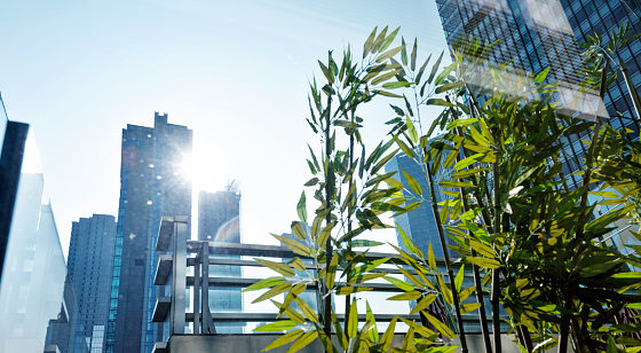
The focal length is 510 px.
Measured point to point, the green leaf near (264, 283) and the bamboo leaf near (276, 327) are 0.14 m apart.
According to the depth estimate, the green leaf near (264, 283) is 1.60 m from the camera.
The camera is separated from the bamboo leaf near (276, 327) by 1.58 m.
